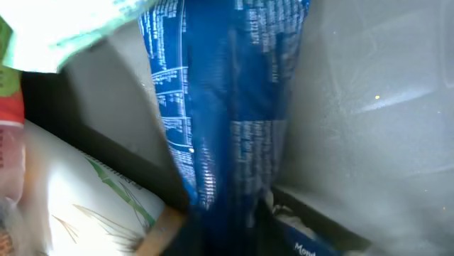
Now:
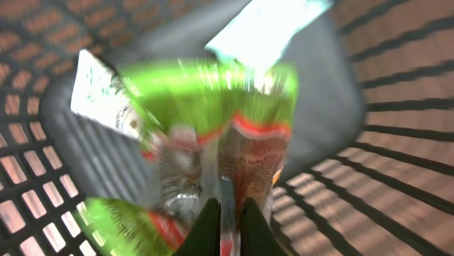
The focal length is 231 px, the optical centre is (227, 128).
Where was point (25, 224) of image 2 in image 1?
out of view
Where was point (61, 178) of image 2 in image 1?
out of view
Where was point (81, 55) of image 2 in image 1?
out of view
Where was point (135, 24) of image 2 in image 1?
out of view
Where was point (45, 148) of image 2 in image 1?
out of view
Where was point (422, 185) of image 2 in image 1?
out of view
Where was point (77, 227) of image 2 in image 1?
out of view
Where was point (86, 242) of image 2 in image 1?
out of view
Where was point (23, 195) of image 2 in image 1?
out of view
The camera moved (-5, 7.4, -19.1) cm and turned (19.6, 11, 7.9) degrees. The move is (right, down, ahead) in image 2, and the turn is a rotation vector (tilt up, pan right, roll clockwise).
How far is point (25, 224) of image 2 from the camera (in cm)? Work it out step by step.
Same point in image 1: out of view, so can't triangulate
Depth by eye: about 19.2 cm
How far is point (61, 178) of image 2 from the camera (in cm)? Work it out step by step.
Same point in image 1: out of view, so can't triangulate
Depth by eye: about 24.8 cm
